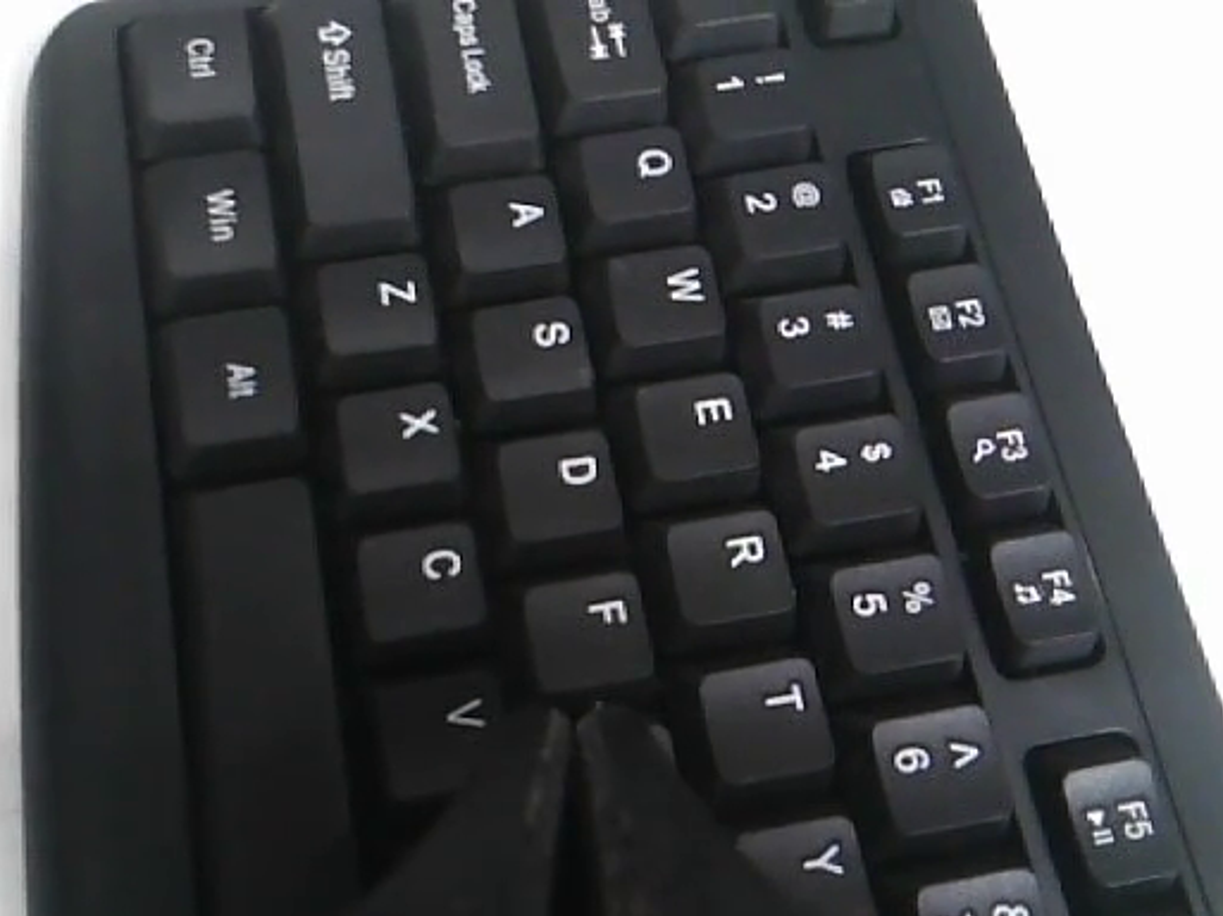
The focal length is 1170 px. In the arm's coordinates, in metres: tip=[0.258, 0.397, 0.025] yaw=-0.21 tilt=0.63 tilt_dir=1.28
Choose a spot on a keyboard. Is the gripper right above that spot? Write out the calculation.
Keyboard: at (501, 356)
Where the gripper would land: (558, 855)
Error right in the image ≈ -0.007 m
Error up in the image ≈ 0.064 m
Image right, in the arm's axes = (cos(yaw), sin(yaw)) = (cos(-0.21), sin(-0.21)) = (0.978, -0.208)
Image up, in the arm's axes = (-sin(yaw), cos(yaw)) = (0.208, 0.978)
Move = error right · image right + error up · image up = -0.007 · (0.978, -0.208) + 0.064 · (0.208, 0.978) = (0.006, 0.064) m
Target = tip + move = (0.258, 0.397) + (0.006, 0.064) = (0.264, 0.461) m
Distance to move = √(0.006² + 0.064²) = 0.064 m
Lined up (within 0.02 m)? 0.064 ≥ 0.02, so no
